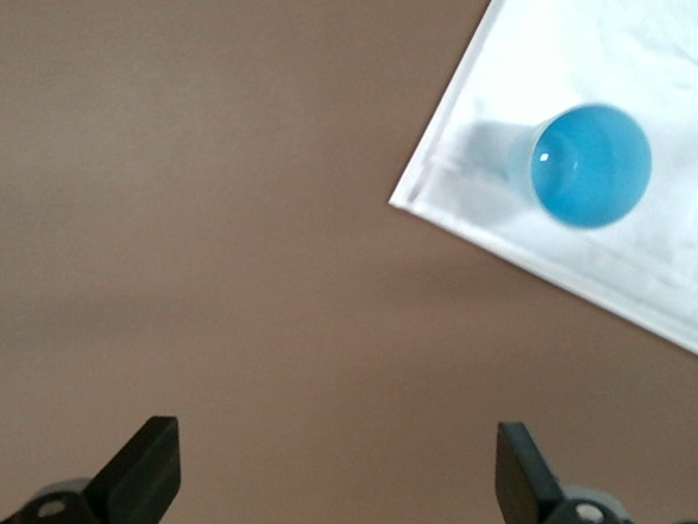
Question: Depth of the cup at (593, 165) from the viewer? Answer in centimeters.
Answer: 37.2 cm

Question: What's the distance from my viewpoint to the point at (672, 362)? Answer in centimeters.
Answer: 43.0 cm

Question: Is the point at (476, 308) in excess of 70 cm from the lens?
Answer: no

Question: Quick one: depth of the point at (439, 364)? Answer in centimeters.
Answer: 43.4 cm

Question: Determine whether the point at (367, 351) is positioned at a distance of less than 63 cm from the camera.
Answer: yes

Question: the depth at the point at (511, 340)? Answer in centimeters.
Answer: 42.9 cm

